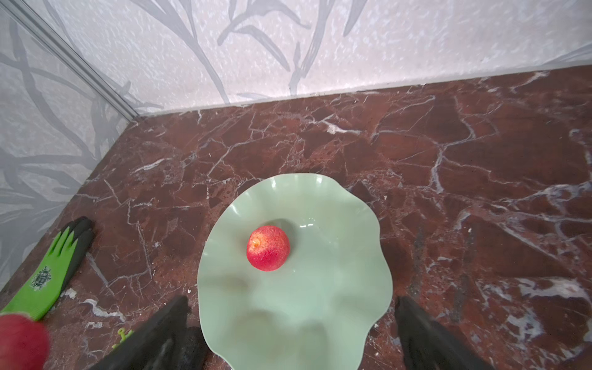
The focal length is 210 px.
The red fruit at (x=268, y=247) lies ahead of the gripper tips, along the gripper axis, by 142 millimeters.
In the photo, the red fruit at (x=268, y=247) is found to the left of the gripper.
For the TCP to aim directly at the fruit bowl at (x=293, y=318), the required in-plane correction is 8 millimeters right and 167 millimeters down.
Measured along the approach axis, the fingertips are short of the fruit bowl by 101 millimeters.
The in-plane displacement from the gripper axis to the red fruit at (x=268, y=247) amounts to 23 millimeters left and 97 millimeters down.
